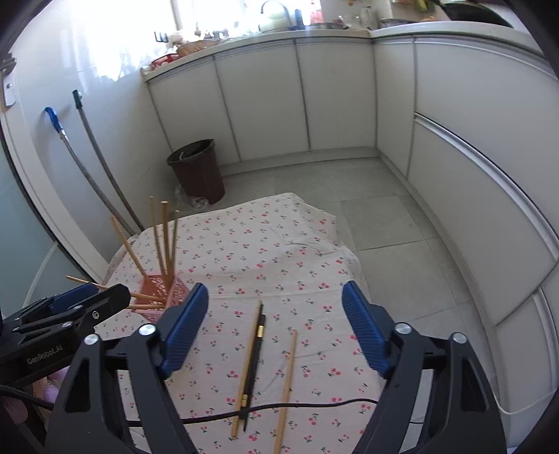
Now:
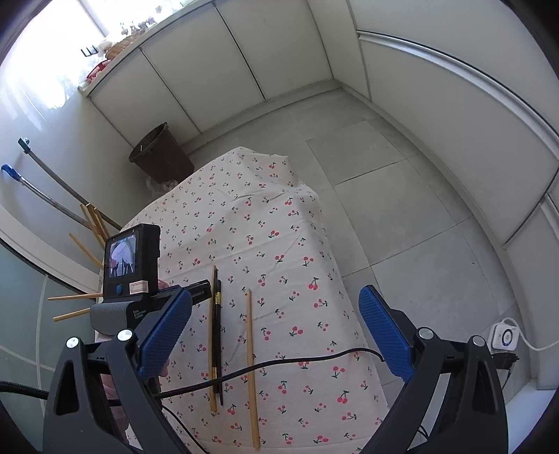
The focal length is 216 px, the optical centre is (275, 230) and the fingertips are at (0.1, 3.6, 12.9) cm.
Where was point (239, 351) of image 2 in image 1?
[275, 383]
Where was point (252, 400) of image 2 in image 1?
[280, 428]
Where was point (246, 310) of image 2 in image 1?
[290, 348]
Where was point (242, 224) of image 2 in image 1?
[294, 269]
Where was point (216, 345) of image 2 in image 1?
[251, 374]
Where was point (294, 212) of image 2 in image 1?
[343, 271]
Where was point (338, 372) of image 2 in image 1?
[365, 409]
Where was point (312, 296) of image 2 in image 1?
[352, 345]
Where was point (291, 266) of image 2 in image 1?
[337, 317]
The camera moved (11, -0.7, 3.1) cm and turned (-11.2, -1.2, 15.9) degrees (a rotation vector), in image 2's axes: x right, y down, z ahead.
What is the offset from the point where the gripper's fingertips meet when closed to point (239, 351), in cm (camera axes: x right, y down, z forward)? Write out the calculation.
Same point in image 1: (275, 383)
Lens distortion: too large to triangulate
Depth ≈ 26.3 cm
Right of the camera ≈ -5.1 cm
Down from the camera ≈ 16.7 cm
Offset = (right, down, depth) - fingertips = (-5.1, 16.7, 26.3) - (0.1, 3.6, 12.9) = (-5.2, 13.1, 13.4) cm
Between the fingers? no
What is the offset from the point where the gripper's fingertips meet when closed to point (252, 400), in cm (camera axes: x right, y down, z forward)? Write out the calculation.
Same point in image 1: (280, 428)
Lens distortion: too large to triangulate
Depth ≈ 21.7 cm
Right of the camera ≈ -3.1 cm
Down from the camera ≈ 22.3 cm
Offset = (right, down, depth) - fingertips = (-3.1, 22.3, 21.7) - (0.1, 3.6, 12.9) = (-3.2, 18.7, 8.8) cm
Between the fingers? no
